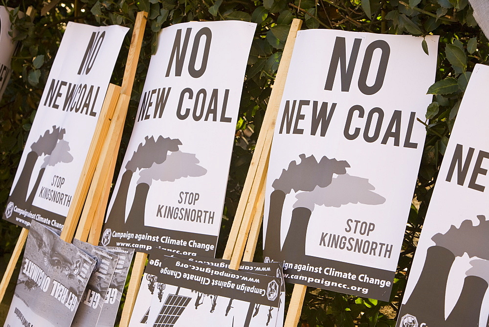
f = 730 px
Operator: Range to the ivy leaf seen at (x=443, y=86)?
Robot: 188.6cm from the camera.
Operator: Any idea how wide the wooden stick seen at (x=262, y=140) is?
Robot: 3.6cm
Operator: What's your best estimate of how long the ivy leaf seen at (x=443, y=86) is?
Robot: around 8.4cm
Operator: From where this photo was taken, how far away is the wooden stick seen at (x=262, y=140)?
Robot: That's 211.7cm.
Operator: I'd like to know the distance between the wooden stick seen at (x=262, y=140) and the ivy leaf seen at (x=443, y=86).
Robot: Around 53.2cm.
